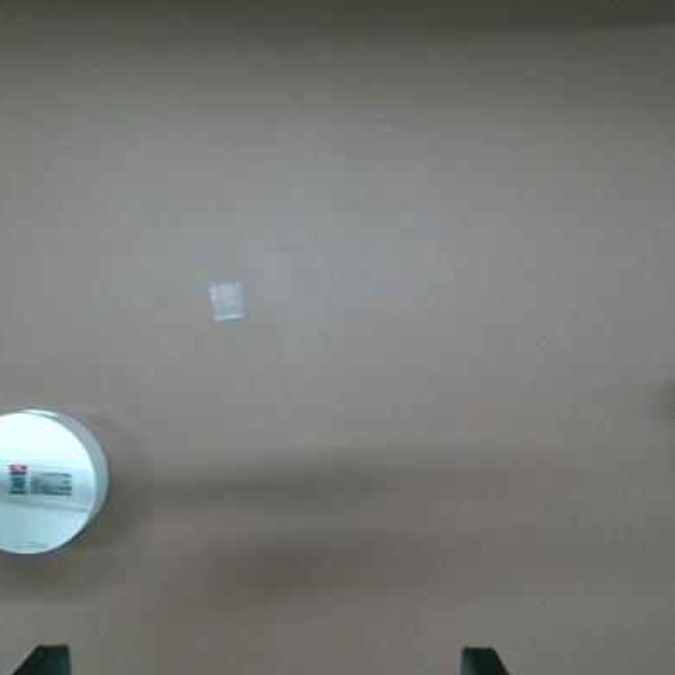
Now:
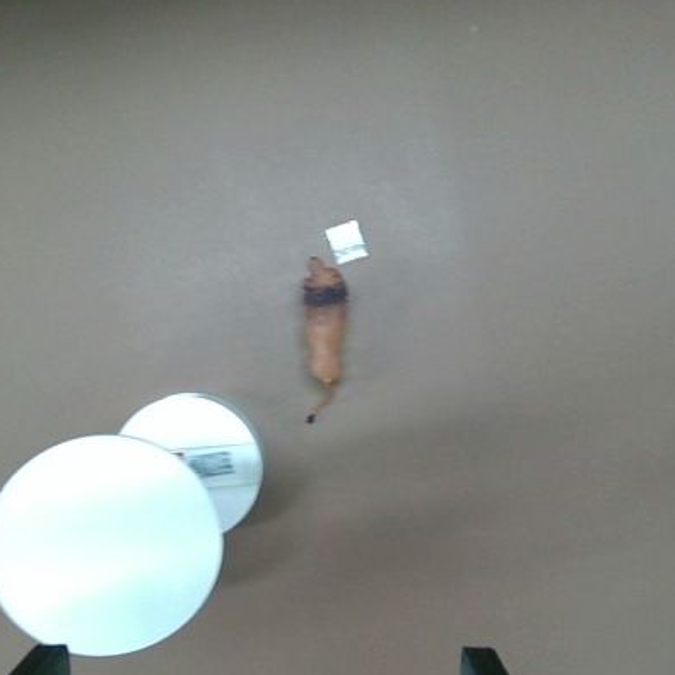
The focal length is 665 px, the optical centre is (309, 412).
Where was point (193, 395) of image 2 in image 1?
[48, 415]
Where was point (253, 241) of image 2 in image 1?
[138, 281]
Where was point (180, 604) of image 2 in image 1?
out of view
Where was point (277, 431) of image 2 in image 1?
[126, 461]
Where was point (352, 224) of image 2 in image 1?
[235, 285]
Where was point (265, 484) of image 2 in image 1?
[102, 510]
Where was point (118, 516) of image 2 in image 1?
out of view
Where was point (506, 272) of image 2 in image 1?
[372, 360]
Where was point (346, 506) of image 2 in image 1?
[177, 548]
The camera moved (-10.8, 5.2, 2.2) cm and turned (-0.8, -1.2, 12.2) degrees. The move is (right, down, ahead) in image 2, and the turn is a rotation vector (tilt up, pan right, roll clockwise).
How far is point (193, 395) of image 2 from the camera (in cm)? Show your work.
Match in image 1: (48, 415)
Lens distortion: small
With the camera's turn undone = (48, 415) rotated by (0.8, 1.2, -12.2) degrees = (69, 459)
Shift in x = 69 − 193 = -124 px
Pixels from centre = 69 − 309 = -240 px
Depth = (focal length × move right − pixels from centre × move ahead) / shift = (665 × (-10.8) − (-240) × 2.2) / (-124) = (-7182 − (-528)) / (-124) = -6654 / (-124) = 53.7 cm
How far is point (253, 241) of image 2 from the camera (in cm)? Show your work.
Match in image 1: (138, 281)
Lens distortion: small
With the camera's turn undone = (138, 281) rotated by (0.8, 1.2, -12.2) degrees = (128, 310)
Shift in x = 128 − 253 = -125 px
Pixels from centre = 128 − 309 = -181 px
Depth = (focal length × move right − pixels from centre × move ahead) / shift = (665 × (-10.8) − (-181) × 2.2) / (-125) = (-7182 − (-398.2)) / (-125) = -6783.8 / (-125) = 54.3 cm
